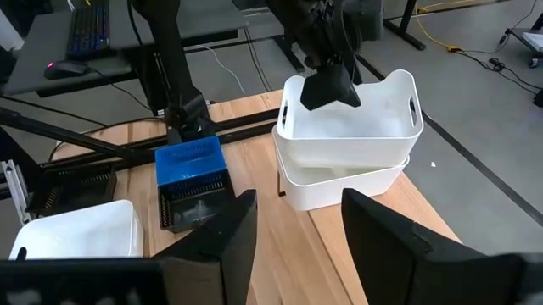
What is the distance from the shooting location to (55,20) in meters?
1.18

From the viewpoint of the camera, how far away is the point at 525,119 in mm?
2187

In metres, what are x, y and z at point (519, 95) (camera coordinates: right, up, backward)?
(2.113, 0.508, -2.401)

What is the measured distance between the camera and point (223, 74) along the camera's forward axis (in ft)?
8.60

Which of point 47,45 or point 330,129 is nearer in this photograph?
point 330,129

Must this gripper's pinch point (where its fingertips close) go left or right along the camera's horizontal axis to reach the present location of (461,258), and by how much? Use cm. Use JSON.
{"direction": "right", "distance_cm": 2.8}

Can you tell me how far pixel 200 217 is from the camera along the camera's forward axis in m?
0.61

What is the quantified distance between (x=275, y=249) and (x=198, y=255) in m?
0.54

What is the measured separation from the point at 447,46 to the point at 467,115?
121.2 cm

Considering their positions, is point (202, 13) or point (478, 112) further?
point (478, 112)

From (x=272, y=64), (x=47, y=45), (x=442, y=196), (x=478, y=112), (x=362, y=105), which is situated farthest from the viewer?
(x=272, y=64)

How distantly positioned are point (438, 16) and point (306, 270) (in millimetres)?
4174

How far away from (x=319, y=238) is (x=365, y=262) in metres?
0.52

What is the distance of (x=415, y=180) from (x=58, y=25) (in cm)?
203.5

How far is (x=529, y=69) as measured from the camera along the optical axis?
2.67 meters

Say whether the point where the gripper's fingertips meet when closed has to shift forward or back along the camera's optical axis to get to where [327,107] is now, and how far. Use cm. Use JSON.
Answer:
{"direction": "forward", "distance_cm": 34.0}

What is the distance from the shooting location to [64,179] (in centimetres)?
68.2

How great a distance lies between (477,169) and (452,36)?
2.12 meters

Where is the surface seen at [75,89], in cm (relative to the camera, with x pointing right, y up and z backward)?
(-68.5, 21.5, -92.0)

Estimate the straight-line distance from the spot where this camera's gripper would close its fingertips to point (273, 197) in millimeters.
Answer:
550

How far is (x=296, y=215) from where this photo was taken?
2.029 feet

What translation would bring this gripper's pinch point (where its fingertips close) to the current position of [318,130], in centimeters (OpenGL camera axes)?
(5.4, 5.5, -34.0)

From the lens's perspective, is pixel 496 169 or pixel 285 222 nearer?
pixel 285 222

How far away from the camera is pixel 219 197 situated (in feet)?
2.12

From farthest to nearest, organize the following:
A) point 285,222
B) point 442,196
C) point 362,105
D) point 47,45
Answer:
1. point 442,196
2. point 47,45
3. point 285,222
4. point 362,105

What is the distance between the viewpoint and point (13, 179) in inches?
23.24

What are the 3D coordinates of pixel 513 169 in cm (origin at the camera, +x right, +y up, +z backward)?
(157.6, -10.7, -183.5)
